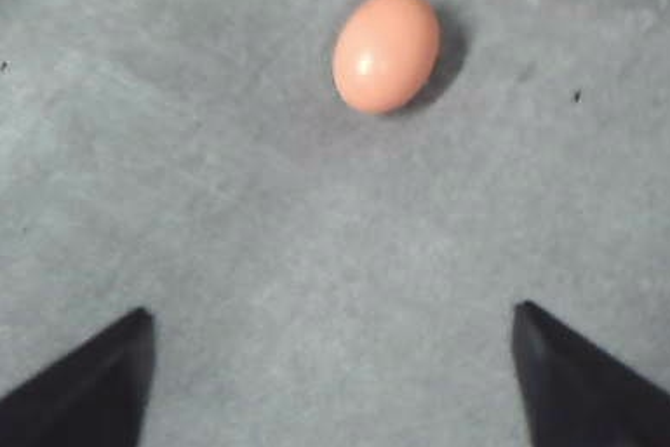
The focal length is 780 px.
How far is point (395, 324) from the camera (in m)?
0.318
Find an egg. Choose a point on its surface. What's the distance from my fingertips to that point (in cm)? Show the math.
Where the fingertips would meet: pixel (338, 330), depth ≈ 12.3 cm
Egg: pixel (385, 49), depth ≈ 33.0 cm
Forward = object depth − fingertip depth = 33.0 − 12.3 = 20.7 cm
Right of the fingertips ≈ 2.1 cm
Down from the fingertips ≈ -6.9 cm
Total distance = √(forward² + right² + down²) = √(20.7² + 2.1² + (-6.9)²) = 21.9 cm
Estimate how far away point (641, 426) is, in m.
0.083
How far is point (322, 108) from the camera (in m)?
0.369
